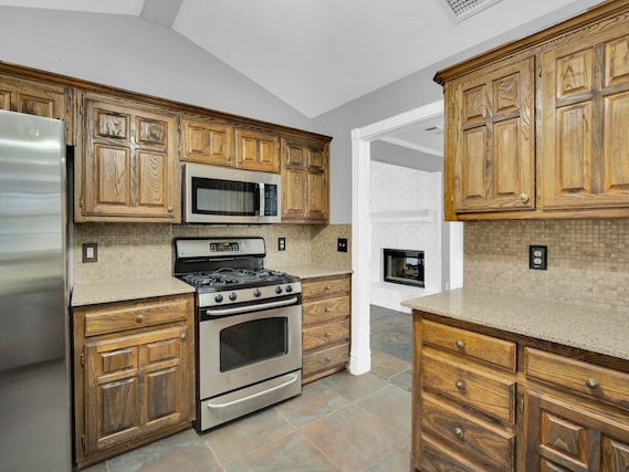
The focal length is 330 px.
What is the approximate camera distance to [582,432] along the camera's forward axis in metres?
1.18

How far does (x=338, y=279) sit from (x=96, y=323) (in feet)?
5.87

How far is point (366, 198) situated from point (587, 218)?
1754mm

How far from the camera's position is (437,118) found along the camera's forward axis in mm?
2389

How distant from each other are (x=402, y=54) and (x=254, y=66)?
1.29 m

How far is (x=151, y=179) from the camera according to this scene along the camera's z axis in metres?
2.27

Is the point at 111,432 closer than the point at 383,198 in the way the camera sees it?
Yes

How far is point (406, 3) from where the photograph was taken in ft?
6.60

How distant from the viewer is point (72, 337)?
5.85ft

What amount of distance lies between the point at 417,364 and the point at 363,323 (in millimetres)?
1323

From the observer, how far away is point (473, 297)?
1.85 m

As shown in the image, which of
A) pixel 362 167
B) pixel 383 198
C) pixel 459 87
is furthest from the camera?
pixel 383 198

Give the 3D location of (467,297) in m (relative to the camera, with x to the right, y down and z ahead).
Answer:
(0.85, 0.35, 1.85)

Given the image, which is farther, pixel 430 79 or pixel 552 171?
pixel 430 79

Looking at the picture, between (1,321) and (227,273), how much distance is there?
1.43 m

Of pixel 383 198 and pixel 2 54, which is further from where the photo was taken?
pixel 383 198

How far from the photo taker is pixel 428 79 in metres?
2.37

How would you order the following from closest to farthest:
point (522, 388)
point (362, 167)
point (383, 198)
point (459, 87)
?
1. point (522, 388)
2. point (459, 87)
3. point (362, 167)
4. point (383, 198)

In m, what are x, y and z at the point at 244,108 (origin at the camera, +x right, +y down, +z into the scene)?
(-0.64, -1.16, 3.03)

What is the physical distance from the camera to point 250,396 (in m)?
2.32

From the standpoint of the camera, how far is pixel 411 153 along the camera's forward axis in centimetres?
437

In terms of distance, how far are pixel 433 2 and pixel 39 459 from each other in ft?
10.2

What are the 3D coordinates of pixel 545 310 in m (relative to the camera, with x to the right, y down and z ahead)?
(1.12, 0.36, 1.60)
